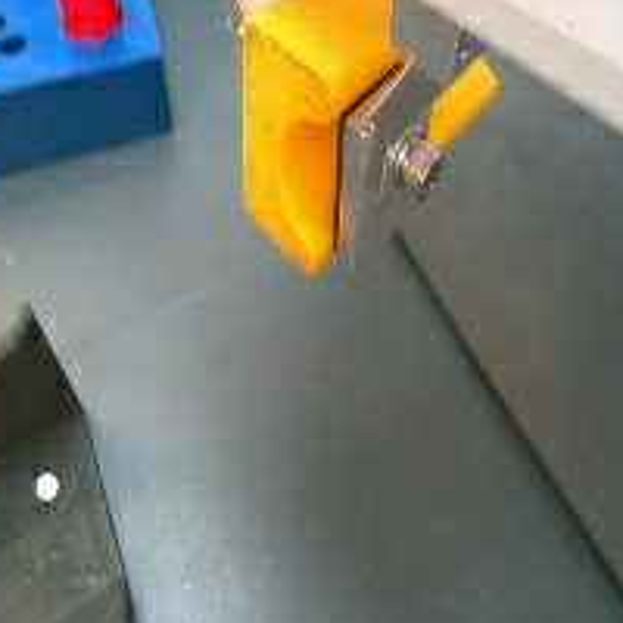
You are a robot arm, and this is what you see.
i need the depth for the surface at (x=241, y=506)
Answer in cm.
24.7
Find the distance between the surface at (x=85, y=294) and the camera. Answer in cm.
29.5
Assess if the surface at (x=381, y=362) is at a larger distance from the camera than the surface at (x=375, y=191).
yes
